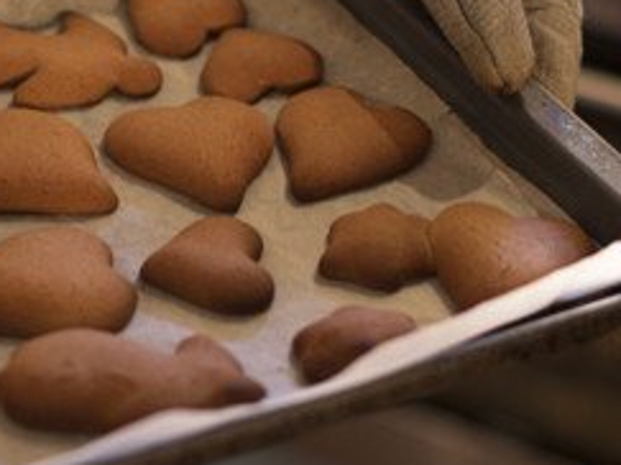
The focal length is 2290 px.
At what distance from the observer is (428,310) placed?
94 centimetres

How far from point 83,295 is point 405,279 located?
14 centimetres

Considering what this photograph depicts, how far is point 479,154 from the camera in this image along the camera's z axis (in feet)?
3.36

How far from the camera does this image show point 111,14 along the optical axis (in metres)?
1.13

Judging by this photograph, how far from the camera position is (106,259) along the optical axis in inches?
37.3

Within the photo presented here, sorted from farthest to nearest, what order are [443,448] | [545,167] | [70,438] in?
[443,448] → [545,167] → [70,438]

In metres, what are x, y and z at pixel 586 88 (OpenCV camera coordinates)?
(0.20, -0.10, 1.63)

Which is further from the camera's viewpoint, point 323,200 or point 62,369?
point 323,200

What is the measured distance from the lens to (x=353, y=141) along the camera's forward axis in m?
1.01

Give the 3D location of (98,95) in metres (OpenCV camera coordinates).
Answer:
(-0.10, -0.06, 1.06)

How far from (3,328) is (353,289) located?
15 cm

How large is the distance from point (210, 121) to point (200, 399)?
21 cm

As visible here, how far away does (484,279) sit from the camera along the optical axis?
92cm

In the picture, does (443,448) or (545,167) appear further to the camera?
(443,448)

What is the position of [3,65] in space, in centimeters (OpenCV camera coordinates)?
(-14, -8, 106)

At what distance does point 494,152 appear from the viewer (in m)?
1.02

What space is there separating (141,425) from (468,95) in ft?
0.93

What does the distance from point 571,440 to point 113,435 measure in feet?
3.11

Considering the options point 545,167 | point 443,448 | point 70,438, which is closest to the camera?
point 70,438

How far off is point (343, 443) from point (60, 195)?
0.86 m

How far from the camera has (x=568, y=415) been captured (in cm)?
172

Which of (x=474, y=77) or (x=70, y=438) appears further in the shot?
(x=474, y=77)

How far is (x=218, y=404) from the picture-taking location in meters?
0.85
